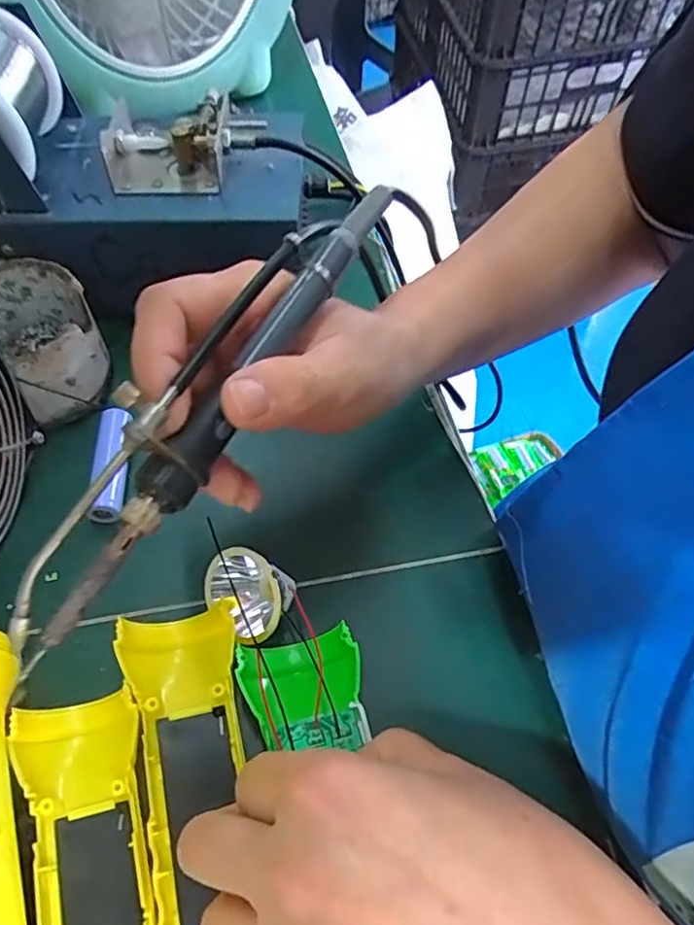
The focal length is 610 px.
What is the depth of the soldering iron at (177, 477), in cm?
19.9
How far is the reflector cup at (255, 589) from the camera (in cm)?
28.2
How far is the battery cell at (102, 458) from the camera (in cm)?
33.2
